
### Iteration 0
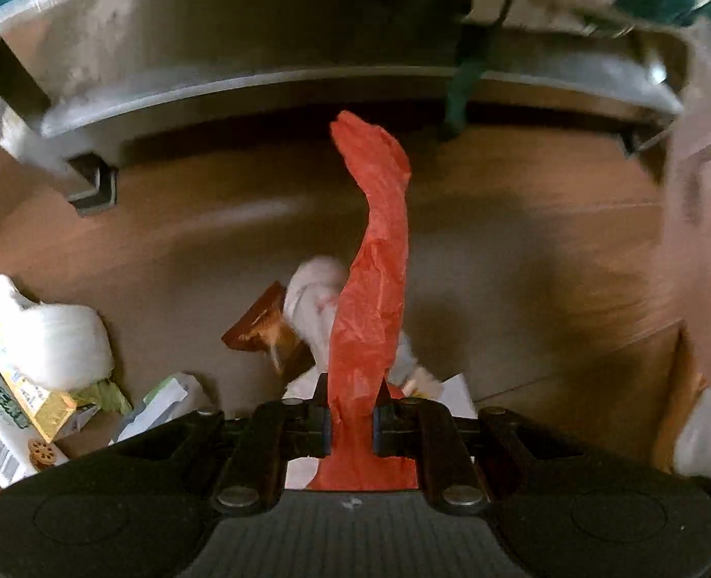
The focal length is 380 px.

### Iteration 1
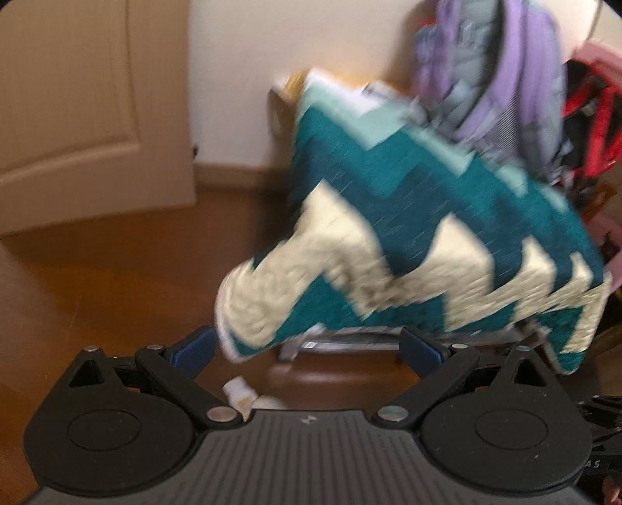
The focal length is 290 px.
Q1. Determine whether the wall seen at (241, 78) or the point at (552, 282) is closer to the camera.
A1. the point at (552, 282)

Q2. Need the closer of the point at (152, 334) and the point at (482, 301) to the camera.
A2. the point at (482, 301)

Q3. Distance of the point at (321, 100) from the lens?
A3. approx. 39.0 cm

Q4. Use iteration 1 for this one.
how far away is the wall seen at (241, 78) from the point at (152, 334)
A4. approx. 57.1 cm

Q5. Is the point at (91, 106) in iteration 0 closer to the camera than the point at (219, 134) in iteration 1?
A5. yes

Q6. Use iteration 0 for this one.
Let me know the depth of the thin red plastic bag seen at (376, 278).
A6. approx. 13.5 cm

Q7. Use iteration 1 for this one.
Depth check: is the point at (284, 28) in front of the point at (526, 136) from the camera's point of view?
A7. no

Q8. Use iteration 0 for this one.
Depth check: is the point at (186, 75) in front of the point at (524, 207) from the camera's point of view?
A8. yes

